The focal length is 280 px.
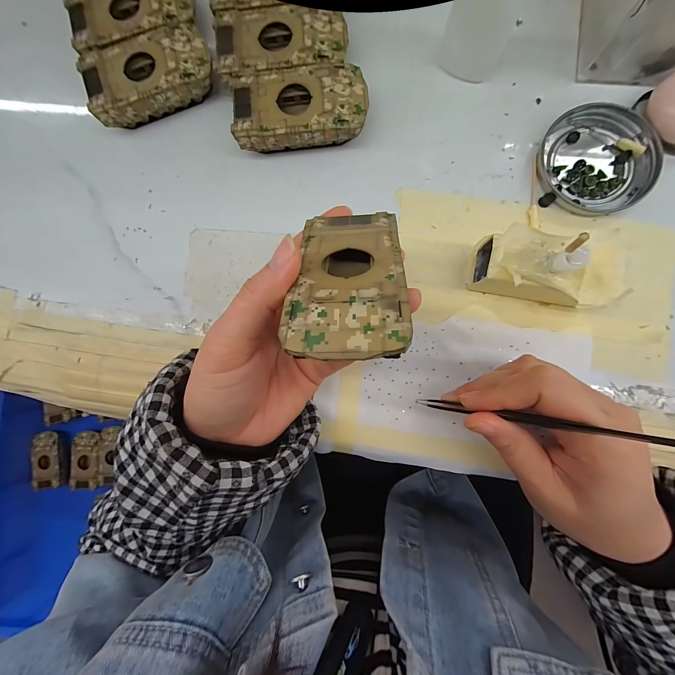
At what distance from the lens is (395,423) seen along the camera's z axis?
204 millimetres

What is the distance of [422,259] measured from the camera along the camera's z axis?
0.703ft

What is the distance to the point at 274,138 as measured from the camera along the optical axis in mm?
206

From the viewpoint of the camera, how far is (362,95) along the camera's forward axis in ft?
0.669

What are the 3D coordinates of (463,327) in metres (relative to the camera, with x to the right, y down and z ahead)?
(0.092, -0.007, 0.207)

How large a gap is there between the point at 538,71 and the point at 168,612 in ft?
1.423

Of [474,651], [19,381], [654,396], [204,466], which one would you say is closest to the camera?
[204,466]

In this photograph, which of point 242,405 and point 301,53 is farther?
point 301,53

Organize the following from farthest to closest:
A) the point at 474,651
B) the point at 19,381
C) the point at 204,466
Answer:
1. the point at 19,381
2. the point at 474,651
3. the point at 204,466

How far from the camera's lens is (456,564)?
23.3 centimetres

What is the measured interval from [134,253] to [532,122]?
12.81 inches

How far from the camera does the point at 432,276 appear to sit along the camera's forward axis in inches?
8.38

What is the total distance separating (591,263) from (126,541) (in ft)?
1.187

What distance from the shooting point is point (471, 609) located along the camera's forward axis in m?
0.194

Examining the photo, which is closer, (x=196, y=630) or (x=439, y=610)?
(x=196, y=630)

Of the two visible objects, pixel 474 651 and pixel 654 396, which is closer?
pixel 474 651

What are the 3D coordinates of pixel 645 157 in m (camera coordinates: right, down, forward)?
(0.223, -0.131, 0.206)

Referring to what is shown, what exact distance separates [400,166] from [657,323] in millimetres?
215

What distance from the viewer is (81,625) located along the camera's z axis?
0.167 m

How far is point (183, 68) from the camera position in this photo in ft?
0.692

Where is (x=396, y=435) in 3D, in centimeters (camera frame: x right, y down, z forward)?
(4.3, 7.0, 20.3)

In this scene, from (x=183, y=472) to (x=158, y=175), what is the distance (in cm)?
23.3

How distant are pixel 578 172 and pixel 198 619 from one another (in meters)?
0.373
